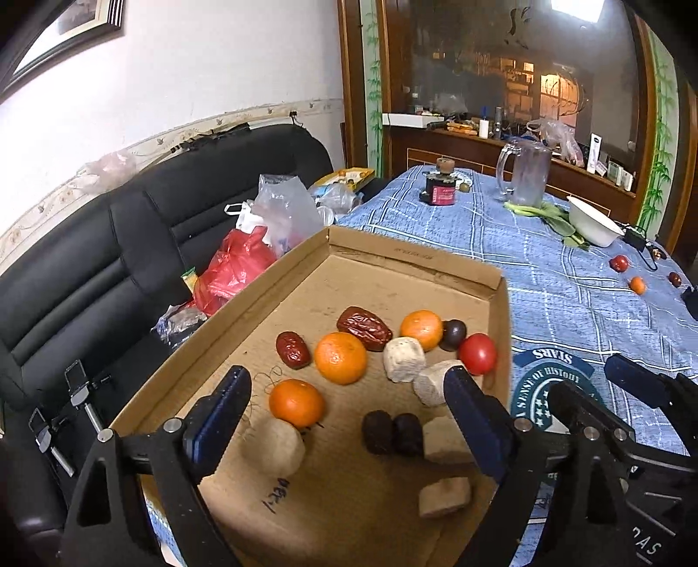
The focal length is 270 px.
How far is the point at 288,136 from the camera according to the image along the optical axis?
1.057 meters

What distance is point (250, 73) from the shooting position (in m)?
0.911

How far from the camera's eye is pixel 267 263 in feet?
2.156

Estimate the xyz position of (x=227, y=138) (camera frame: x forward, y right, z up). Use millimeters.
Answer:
(918, -512, 662)

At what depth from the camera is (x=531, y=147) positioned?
1.215 feet

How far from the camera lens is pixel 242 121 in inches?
40.06

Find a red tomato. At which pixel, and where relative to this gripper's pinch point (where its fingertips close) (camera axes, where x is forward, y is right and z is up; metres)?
(478,353), offset (0.048, 0.097, -0.010)

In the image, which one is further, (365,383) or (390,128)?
(390,128)

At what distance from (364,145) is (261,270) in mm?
1150

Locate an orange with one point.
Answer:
(297, 402)

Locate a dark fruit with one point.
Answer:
(674,279)

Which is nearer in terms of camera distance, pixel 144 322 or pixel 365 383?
pixel 365 383

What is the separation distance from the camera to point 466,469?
0.129 metres

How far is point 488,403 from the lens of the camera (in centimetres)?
7.8

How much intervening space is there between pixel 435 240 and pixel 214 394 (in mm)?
332

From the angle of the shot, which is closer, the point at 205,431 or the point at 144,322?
the point at 205,431

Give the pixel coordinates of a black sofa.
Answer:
(109, 262)

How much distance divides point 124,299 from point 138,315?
7.0 centimetres

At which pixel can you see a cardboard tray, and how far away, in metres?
(406, 257), 0.278 metres

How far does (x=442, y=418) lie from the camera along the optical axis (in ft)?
0.444

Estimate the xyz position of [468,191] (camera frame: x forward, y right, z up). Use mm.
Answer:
(519, 265, 227)

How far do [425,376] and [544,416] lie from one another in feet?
0.361
